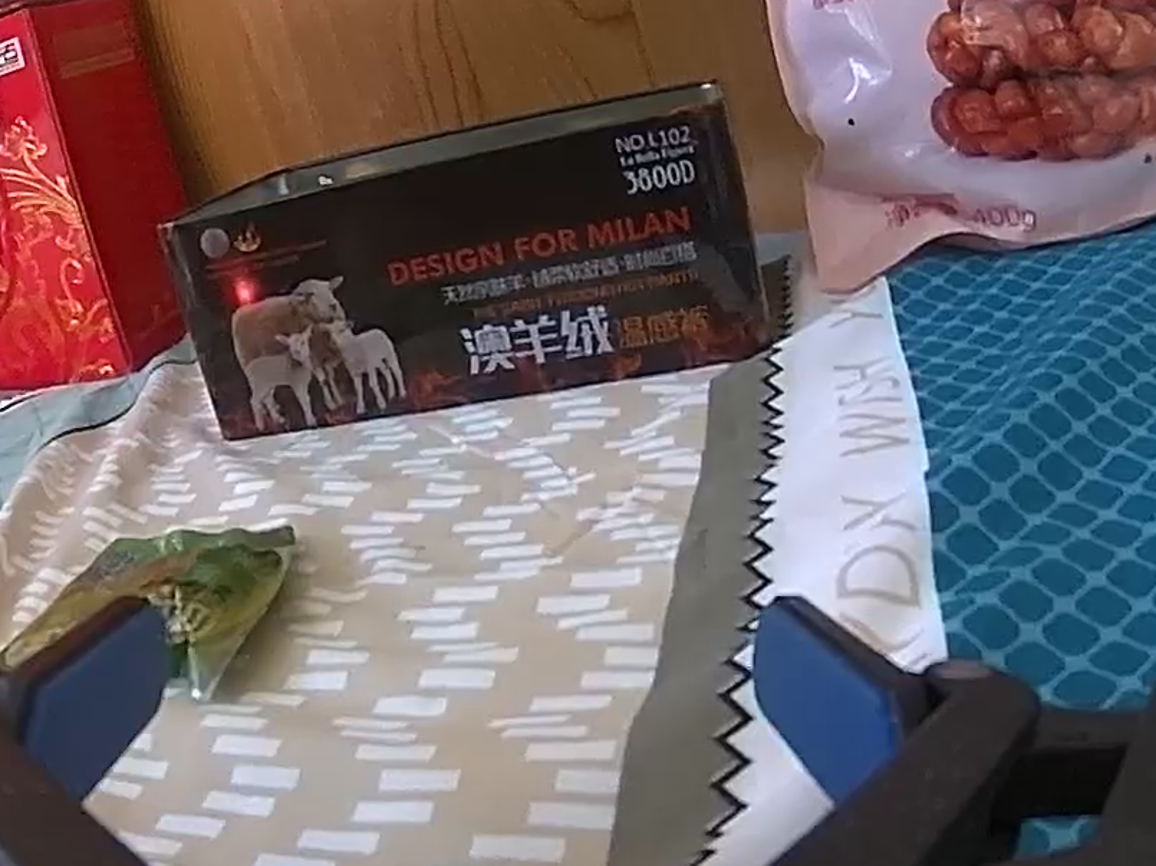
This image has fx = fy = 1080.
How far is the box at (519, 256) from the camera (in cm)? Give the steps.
Physical size: about 19.8 cm
Edge pixels: (187, 317), (747, 215)
Size in the image = sqrt((747 - 187)^2 + (317 - 215)^2) = 569 px
Distance from the camera = focal length * physical size / size in the image = 1080 * 19.8 / 569 = 37.6 cm
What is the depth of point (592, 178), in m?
0.336
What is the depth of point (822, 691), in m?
0.106
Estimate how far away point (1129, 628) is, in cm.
16.7
